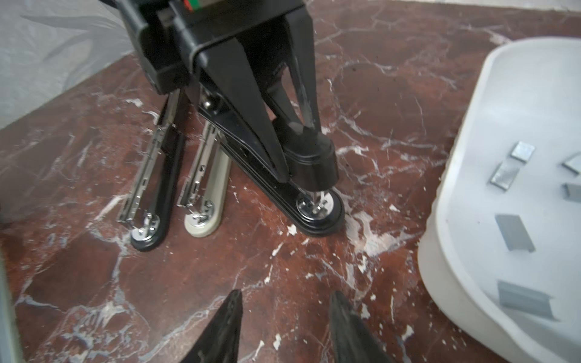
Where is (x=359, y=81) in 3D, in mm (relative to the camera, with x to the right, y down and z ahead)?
(109, -136, 294)

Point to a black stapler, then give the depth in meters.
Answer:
(168, 188), 0.238 meters

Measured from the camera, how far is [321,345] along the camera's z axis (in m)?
0.14

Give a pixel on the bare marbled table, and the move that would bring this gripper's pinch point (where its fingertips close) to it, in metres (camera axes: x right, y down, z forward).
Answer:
[141,283], offset (-0.130, 0.037, 0.096)

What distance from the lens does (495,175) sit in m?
0.18

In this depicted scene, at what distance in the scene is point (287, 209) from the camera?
0.533 feet

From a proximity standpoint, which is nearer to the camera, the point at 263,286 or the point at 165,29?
the point at 165,29

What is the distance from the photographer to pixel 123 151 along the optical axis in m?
0.30

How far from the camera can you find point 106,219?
0.24 meters

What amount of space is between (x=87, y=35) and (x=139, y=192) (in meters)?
0.54

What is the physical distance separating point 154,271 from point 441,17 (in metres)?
0.54

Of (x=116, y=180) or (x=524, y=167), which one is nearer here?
(x=524, y=167)

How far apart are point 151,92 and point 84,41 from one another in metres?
0.29

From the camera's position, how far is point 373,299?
0.15m

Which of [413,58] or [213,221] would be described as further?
[413,58]

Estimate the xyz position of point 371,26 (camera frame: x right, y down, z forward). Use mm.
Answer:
(161, -267, 373)

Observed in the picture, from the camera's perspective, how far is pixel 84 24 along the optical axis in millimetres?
473

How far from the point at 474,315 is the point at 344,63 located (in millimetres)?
327

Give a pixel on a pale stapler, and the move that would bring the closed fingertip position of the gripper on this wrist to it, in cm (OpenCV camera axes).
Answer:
(218, 182), offset (-7.0, -5.0, 13.4)

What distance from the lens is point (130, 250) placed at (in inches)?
8.31
